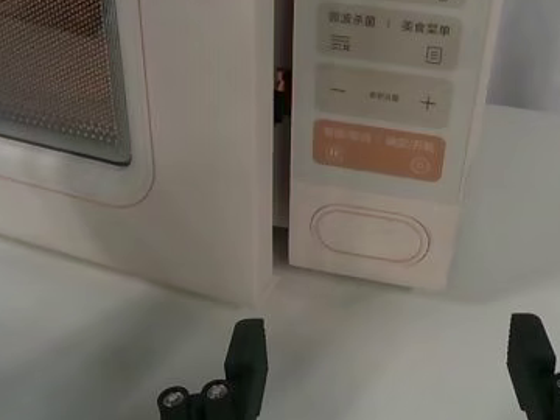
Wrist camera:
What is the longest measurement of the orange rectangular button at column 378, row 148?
approx. 5.9 centimetres
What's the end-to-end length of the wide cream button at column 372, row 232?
approx. 5.7 centimetres
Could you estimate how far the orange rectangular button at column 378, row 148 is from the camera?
approx. 27.2 centimetres
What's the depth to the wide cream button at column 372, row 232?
approx. 29.3 centimetres
